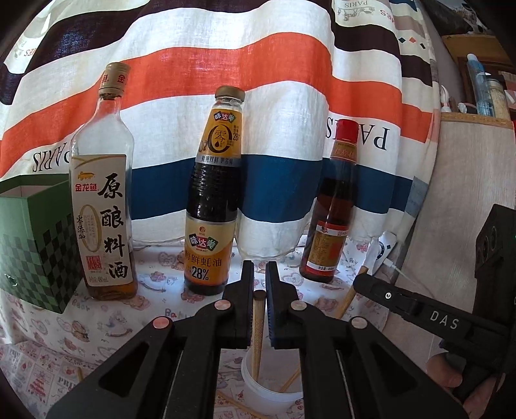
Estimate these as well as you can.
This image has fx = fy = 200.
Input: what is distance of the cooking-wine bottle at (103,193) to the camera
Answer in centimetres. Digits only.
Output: 14.3
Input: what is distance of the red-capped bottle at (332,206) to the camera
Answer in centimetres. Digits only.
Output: 27.8
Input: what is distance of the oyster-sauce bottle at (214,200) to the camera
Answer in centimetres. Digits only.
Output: 20.4
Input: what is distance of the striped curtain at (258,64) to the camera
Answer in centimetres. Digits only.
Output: 17.1
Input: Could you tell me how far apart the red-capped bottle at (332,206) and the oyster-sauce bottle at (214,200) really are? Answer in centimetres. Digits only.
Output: 17.3
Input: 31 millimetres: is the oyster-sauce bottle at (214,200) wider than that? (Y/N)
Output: Y.
